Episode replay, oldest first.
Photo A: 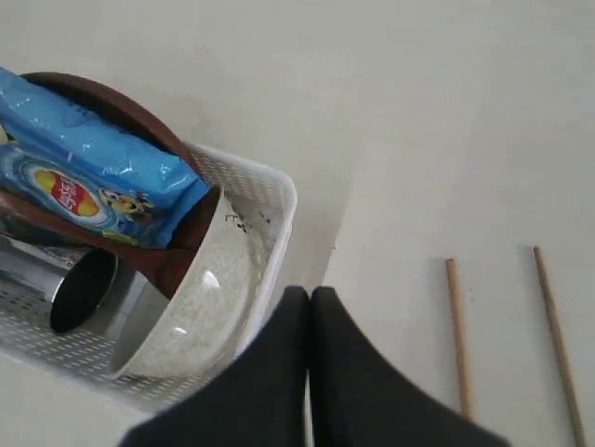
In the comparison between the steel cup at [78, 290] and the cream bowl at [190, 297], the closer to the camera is the cream bowl.
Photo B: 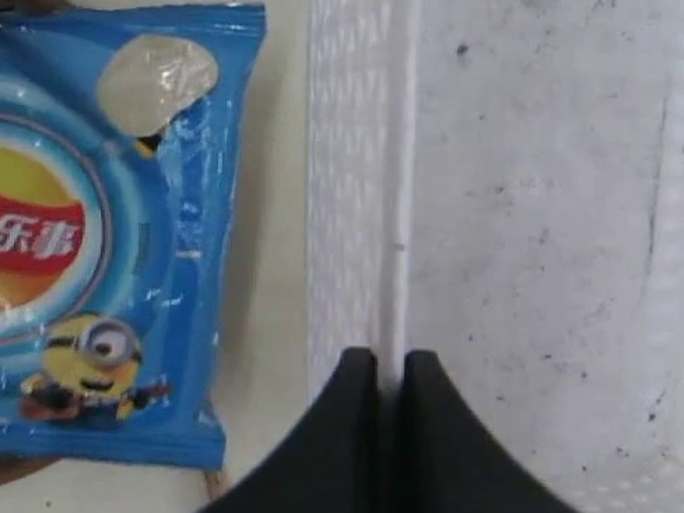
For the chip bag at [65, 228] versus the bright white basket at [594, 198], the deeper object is the bright white basket.
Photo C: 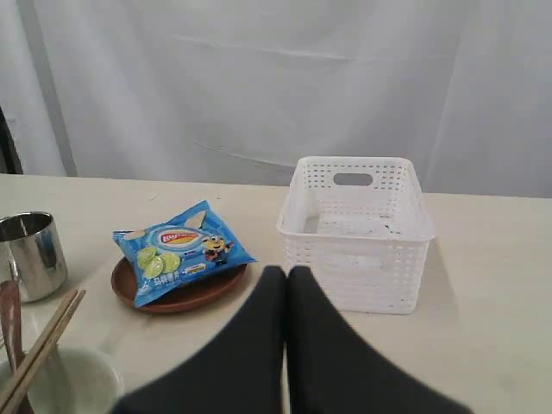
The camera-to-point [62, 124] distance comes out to forty-eight inches.
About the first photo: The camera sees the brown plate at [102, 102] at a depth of ten inches.
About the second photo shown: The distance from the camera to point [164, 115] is seven inches.
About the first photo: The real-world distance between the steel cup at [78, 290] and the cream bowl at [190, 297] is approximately five inches.
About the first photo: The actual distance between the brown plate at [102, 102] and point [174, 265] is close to five inches.
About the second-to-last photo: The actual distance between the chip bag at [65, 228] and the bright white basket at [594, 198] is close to seven inches.
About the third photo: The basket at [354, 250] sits fifteen inches from the camera.
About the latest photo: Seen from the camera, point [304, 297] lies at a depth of four inches.
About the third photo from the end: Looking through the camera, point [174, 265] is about twelve inches away.
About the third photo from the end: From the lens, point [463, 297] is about thirteen inches away.
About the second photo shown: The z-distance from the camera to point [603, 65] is nine inches.
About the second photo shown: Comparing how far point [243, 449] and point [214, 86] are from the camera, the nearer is point [214, 86].
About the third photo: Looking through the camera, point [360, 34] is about thirty-seven inches away.
